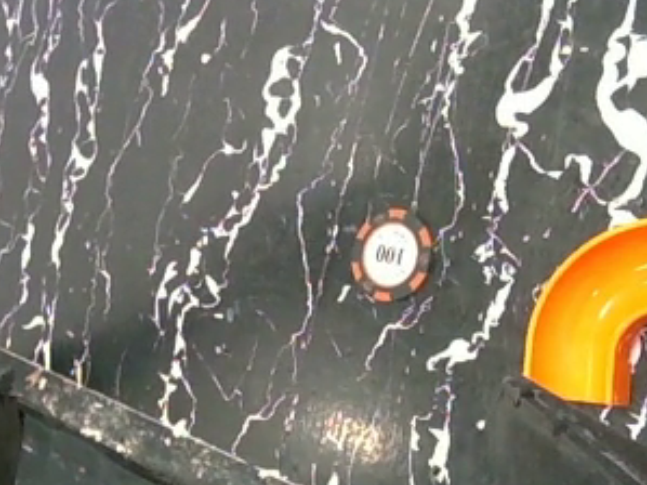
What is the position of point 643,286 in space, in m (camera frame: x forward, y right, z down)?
(0.291, 0.106, 0.015)

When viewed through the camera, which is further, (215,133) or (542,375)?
(215,133)

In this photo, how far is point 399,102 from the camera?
38.0cm

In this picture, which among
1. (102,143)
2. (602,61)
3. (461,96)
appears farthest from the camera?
(102,143)

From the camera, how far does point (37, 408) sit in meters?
0.515

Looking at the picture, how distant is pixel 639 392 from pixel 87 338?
31.2 centimetres

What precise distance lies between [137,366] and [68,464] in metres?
0.085

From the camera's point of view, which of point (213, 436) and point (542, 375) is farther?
point (213, 436)

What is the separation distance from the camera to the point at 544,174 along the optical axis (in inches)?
13.14

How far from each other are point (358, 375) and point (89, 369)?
18.9 cm

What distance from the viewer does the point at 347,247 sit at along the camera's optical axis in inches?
15.15

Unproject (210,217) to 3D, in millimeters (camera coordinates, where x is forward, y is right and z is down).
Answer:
(440, -59, -13)

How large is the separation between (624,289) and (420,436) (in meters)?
0.104

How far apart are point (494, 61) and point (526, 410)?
251mm

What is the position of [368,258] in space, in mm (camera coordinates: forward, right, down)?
(373, 19, 7)

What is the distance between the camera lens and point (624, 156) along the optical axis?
12.46 inches

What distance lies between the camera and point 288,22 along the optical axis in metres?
0.428

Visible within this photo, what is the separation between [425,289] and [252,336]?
98 millimetres

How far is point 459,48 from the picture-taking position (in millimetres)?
366

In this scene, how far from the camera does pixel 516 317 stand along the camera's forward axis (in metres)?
0.332

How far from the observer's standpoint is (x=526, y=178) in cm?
33.8

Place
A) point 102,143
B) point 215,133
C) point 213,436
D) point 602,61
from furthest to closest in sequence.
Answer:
point 102,143
point 215,133
point 213,436
point 602,61

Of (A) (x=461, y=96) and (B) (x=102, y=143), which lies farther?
(B) (x=102, y=143)
